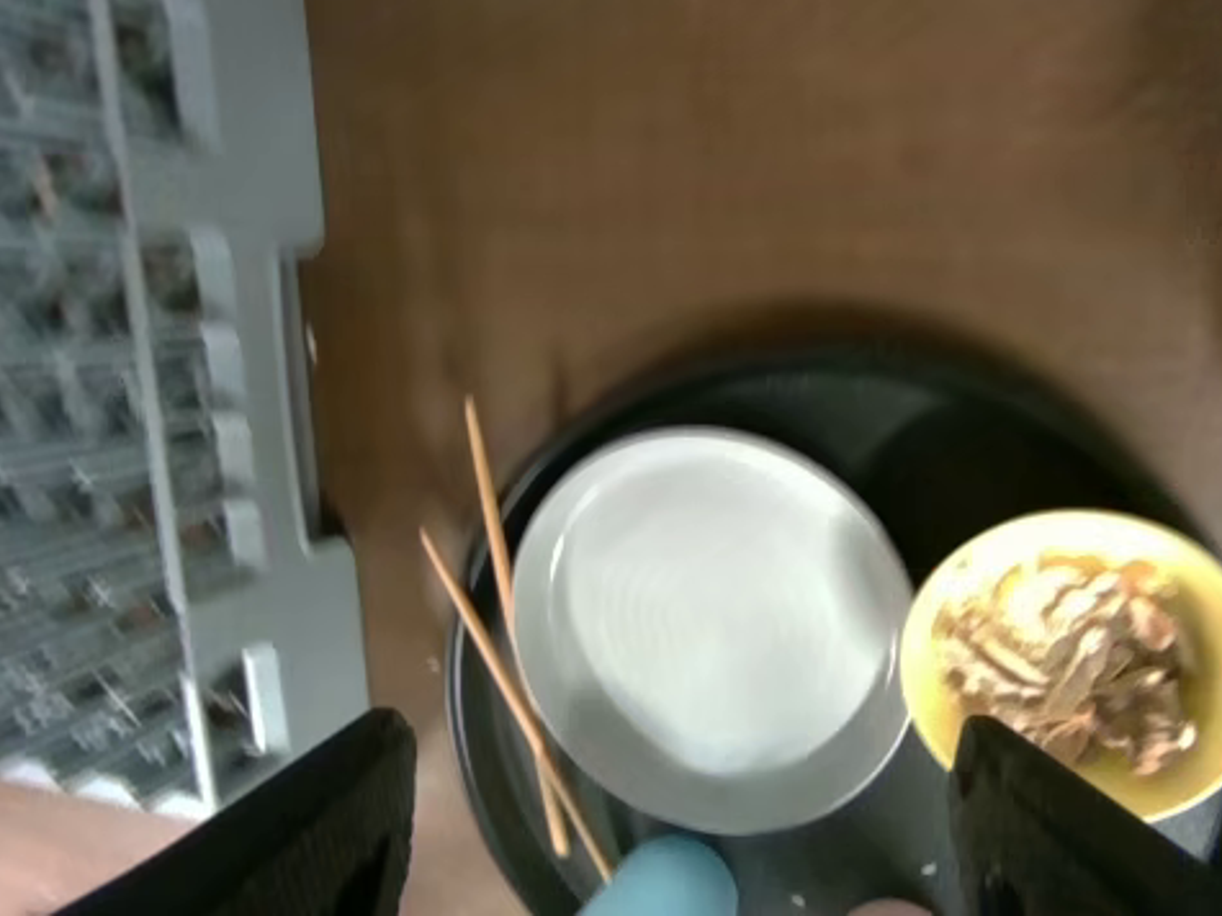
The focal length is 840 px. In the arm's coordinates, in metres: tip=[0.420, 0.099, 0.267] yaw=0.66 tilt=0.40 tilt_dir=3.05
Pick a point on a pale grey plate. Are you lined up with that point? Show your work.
Pale grey plate: pixel (716, 593)
Where the gripper would land: (872, 436)
Error right in the image ≈ -0.067 m
Error up in the image ≈ -0.077 m
Image right, in the arm's axes = (cos(yaw), sin(yaw)) = (cos(0.66), sin(0.66)) = (0.790, 0.613)
Image up, in the arm's axes = (-sin(yaw), cos(yaw)) = (-0.613, 0.790)
Move = error right × image right + error up × image up = -0.067 × (0.790, 0.613) + (-0.077) × (-0.613, 0.790) = (-0.006, -0.102) m
Target = tip + move = (0.420, 0.099) + (-0.006, -0.102) = (0.414, -0.003) m
Distance to move = √((-0.006)² + (-0.102)²) = 0.102 m
Lined up (within 0.02 m)? 0.102 ≥ 0.02, so no
